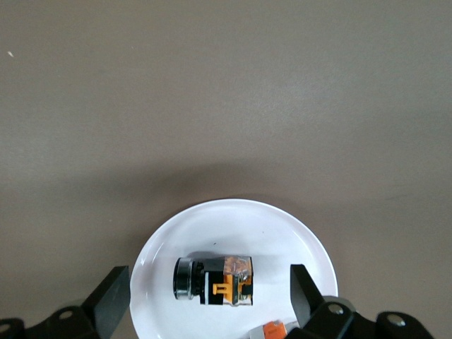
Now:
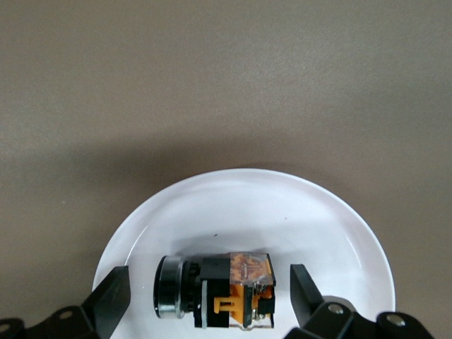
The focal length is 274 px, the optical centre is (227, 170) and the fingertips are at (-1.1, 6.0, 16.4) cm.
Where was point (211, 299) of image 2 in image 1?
[211, 285]
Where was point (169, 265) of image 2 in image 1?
[183, 263]
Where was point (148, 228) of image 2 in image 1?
[168, 238]
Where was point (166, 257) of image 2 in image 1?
[180, 258]
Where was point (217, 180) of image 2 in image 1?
[217, 206]
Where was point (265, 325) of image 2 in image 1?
[247, 303]
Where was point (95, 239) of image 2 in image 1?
[131, 246]
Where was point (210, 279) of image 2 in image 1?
[210, 271]
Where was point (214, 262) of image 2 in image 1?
[213, 262]
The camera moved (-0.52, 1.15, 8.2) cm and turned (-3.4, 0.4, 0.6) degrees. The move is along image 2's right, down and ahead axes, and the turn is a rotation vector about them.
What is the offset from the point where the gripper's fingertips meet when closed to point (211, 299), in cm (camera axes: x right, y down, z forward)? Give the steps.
Match in image 1: (211, 285)
Lens distortion: small
Without the rotation = (211, 285) rotated by (3.4, -0.4, -0.6) degrees = (211, 267)
Shift in y = 267 - 299 = -32 px
Pixels from centre = 267 - 170 = 97 px
Depth = (focal length × move down - pixels from centre × move ahead) / shift = (274 × 1.15 - 97 × 8.2) / (-32) = (315.1 - 795.4) / (-32) = -480.3 / (-32) = 15.0 cm
Right of the camera = (x - centre x) × depth / focal length = (211 - 227) × 15.0 / 274 = -0.9 cm
Down from the camera = (y - centre y) × depth / focal length = (299 - 170) × 15.0 / 274 = 7.1 cm
Offset = (right, down, depth) - fingertips = (-0.9, 7.1, 15.0) - (-1.1, 6.0, 16.4) = (0.2, 1.1, -1.4) cm
Would closing now pinch that exact spot? yes
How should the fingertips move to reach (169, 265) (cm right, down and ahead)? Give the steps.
Match in image 1: (183, 263)
Lens distortion: small
Without the rotation = (183, 263) rotated by (3.4, -0.4, -0.6) degrees = (183, 246)
Shift in y = 246 - 265 = -19 px
Pixels from centre = 246 - 170 = 76 px
Depth = (focal length × move down - pixels from centre × move ahead) / shift = (274 × 1.15 - 76 × 8.2) / (-19) = (315.1 - 623.2) / (-19) = -308.1 / (-19) = 16.2 cm
Right of the camera = (x - centre x) × depth / focal length = (169 - 227) × 16.2 / 274 = -3.4 cm
Down from the camera = (y - centre y) × depth / focal length = (265 - 170) × 16.2 / 274 = 5.6 cm
Offset = (right, down, depth) - fingertips = (-3.4, 5.6, 16.2) - (-1.1, 6.0, 16.4) = (-2.3, -0.4, -0.2) cm
Would closing now pinch that exact spot? maybe
